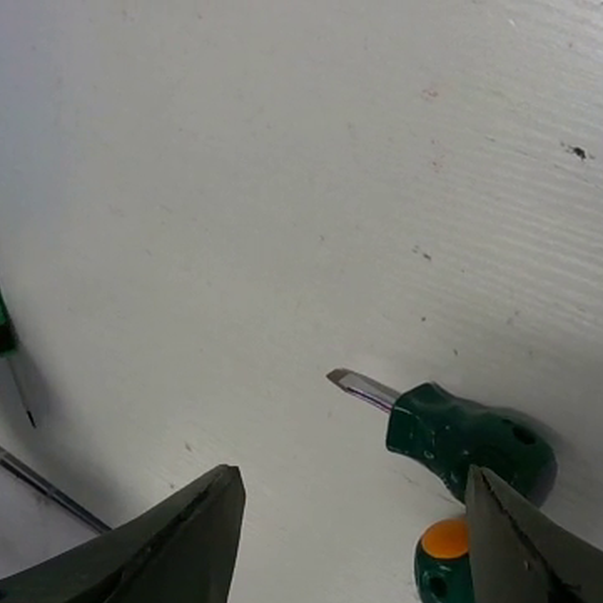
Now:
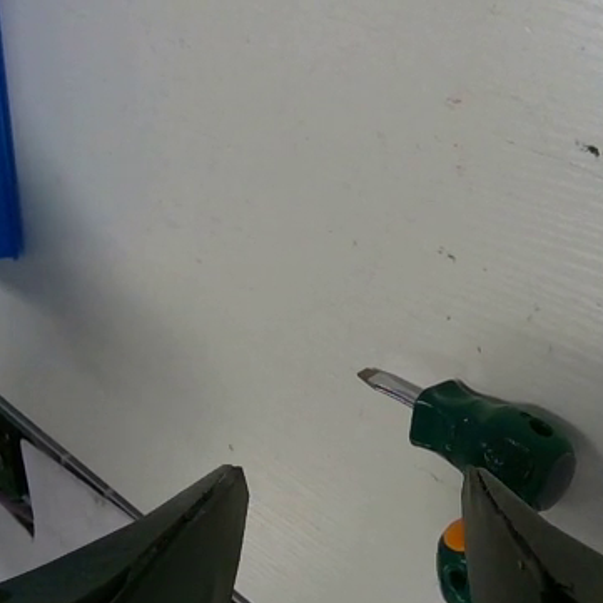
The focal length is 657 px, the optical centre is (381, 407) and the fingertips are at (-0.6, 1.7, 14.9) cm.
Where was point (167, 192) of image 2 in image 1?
[110, 177]
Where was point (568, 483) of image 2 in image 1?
[550, 489]
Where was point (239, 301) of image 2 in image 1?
[194, 295]
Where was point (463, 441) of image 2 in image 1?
[445, 449]
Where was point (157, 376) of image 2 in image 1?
[103, 371]
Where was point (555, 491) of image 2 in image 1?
[538, 497]
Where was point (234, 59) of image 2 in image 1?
[184, 35]
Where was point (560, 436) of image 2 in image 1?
[542, 443]
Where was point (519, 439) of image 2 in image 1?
[502, 447]
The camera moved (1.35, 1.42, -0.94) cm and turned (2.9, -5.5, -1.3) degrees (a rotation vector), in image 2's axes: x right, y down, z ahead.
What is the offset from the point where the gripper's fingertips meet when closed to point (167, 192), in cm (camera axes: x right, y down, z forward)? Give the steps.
Same point in image 1: (110, 177)
Lens distortion: small
Without the rotation = (110, 177) rotated by (-2.9, 5.5, 1.3) degrees = (189, 216)
Shift in y = 216 - 192 = 24 px
Pixels from centre = 216 - 407 = -191 px
Depth = (focal length * move down - pixels from centre * move ahead) / shift = (657 * 1.42 - (-191) * (-0.94)) / 24 = (932.94 - 179.54) / 24 = 753.4 / 24 = 31.4 cm
Right of the camera = (x - centre x) * depth / focal length = (167 - 381) * 31.4 / 657 = -10.2 cm
Down from the camera = (y - centre y) * depth / focal length = (192 - 407) * 31.4 / 657 = -10.3 cm
From the fingertips = (right, down, depth) - fingertips = (-10.2, -10.3, 31.4) - (-0.6, 1.7, 14.9) = (-9.6, -12.0, 16.5) cm
Between the fingers? no
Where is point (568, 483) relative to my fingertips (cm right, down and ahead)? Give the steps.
Same point in image 1: (550, 489)
Lens distortion: small
Without the rotation = (550, 489) rotated by (-2.9, 5.5, 1.3) degrees = (618, 531)
Shift in x = 618 - 568 = 50 px
Pixels from centre = 618 - 381 = 237 px
Depth = (focal length * move right - pixels from centre * move ahead) / shift = (657 * 1.35 - 237 * (-0.94)) / 50 = (886.95 - (-222.78)) / 50 = 1109.73 / 50 = 22.2 cm
Right of the camera = (x - centre x) * depth / focal length = (568 - 381) * 22.2 / 657 = 6.3 cm
Down from the camera = (y - centre y) * depth / focal length = (483 - 407) * 22.2 / 657 = 2.6 cm
From the fingertips = (right, down, depth) - fingertips = (6.3, 2.6, 22.2) - (-0.6, 1.7, 14.9) = (6.9, 0.9, 7.3) cm
Between the fingers? no
